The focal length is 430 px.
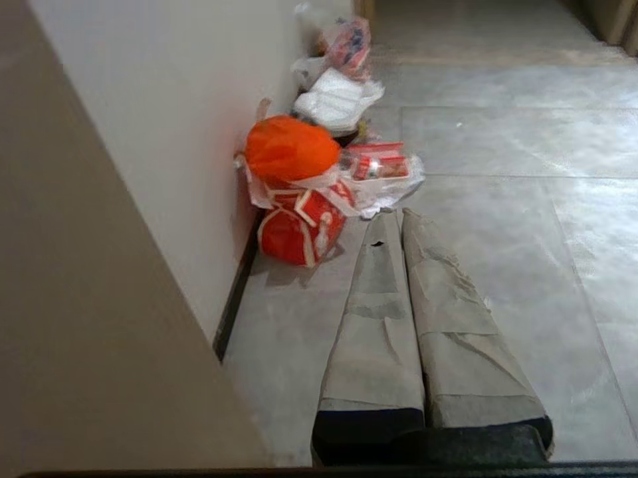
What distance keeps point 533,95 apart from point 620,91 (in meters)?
0.329

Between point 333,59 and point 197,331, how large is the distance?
1.356m

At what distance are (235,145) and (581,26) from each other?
1954 millimetres

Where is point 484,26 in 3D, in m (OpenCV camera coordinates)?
(0.804, -1.036, 2.059)

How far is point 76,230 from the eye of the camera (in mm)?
252

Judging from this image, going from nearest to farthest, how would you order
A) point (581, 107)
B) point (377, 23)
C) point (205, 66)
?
point (205, 66) → point (581, 107) → point (377, 23)

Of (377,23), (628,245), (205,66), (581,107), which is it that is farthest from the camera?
(377,23)

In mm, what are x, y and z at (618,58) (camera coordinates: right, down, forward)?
(1257, -761, 1716)

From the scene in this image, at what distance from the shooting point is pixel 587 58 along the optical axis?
5.701ft

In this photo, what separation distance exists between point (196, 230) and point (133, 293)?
19.75 inches

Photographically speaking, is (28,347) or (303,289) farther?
(303,289)

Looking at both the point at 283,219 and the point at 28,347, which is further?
the point at 283,219

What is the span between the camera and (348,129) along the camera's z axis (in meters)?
1.280

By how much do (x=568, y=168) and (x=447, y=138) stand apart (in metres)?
0.377

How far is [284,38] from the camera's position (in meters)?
1.364

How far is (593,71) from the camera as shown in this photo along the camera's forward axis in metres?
1.654

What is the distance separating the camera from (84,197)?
10.35 inches

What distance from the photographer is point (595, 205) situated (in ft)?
3.604

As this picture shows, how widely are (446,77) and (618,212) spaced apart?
0.896 meters

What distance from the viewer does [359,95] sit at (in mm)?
1367

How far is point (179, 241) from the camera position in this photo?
735 millimetres

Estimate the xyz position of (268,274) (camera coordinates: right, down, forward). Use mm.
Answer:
(-116, 84, 1039)

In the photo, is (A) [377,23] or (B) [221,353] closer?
(B) [221,353]
